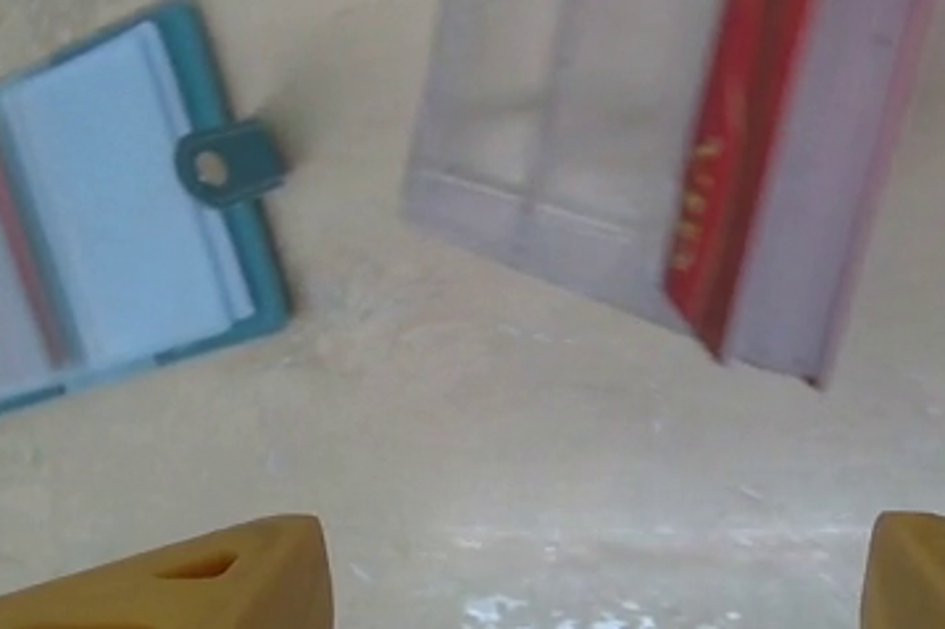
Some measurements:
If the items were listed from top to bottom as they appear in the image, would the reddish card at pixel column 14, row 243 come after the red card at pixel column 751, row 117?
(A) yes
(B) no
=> A
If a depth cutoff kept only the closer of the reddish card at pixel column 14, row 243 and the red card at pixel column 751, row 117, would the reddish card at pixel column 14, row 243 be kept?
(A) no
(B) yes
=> A
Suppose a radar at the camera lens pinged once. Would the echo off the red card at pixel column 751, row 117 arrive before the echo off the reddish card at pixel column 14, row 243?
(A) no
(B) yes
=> B
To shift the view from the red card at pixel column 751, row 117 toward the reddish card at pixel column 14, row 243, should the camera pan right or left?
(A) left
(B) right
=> A
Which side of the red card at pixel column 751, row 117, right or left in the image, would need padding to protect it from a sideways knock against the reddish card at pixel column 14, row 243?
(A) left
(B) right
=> A
